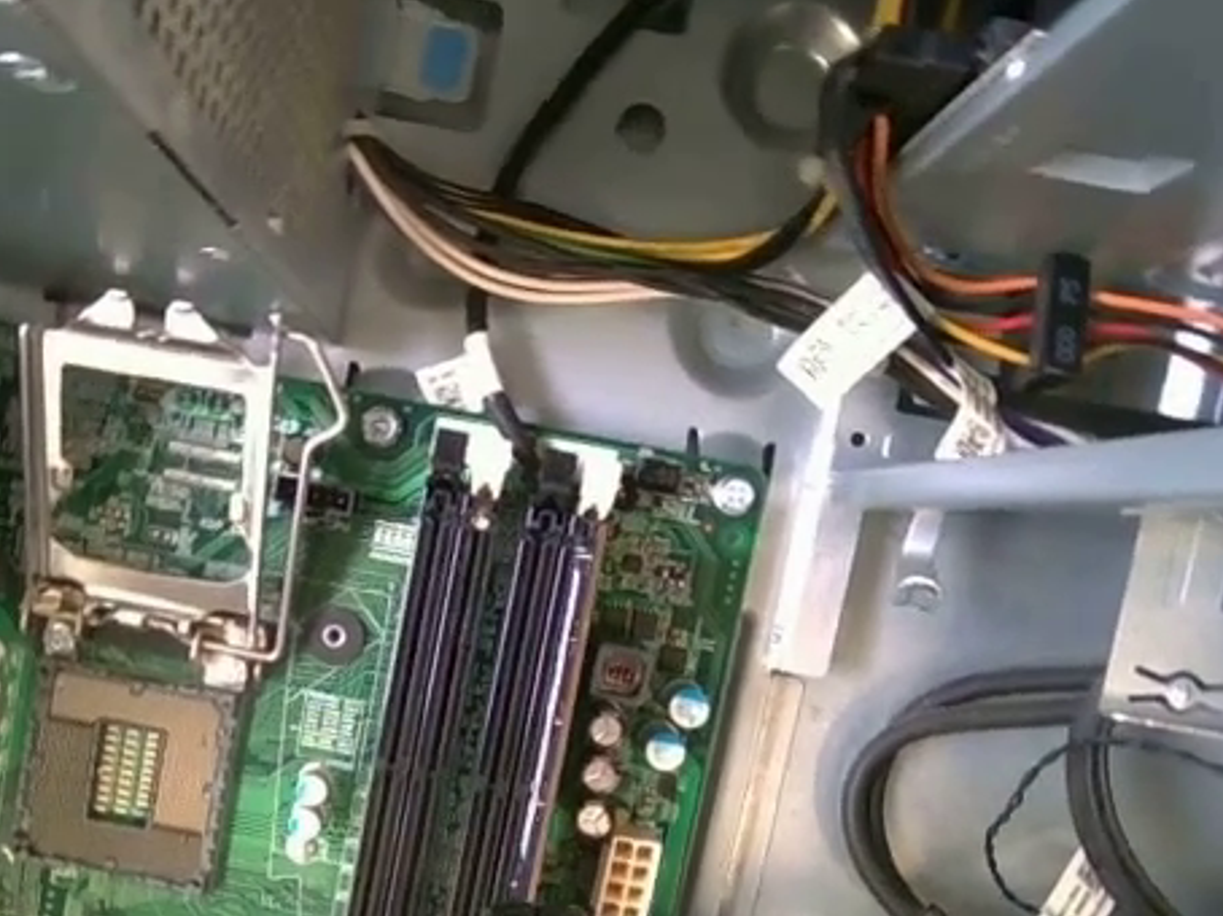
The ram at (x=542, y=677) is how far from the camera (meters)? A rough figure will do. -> In camera coordinates, the ram at (x=542, y=677) has a depth of 0.21 meters.
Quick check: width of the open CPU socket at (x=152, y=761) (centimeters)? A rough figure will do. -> Side to side, the width of the open CPU socket at (x=152, y=761) is about 4 centimeters.
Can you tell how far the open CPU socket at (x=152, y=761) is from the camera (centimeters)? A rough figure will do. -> The open CPU socket at (x=152, y=761) lies at roughly 22 centimeters from the camera.
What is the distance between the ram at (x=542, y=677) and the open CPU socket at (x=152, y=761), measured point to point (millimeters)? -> Taking depth into account, the ram at (x=542, y=677) and the open CPU socket at (x=152, y=761) are 83 millimeters apart.
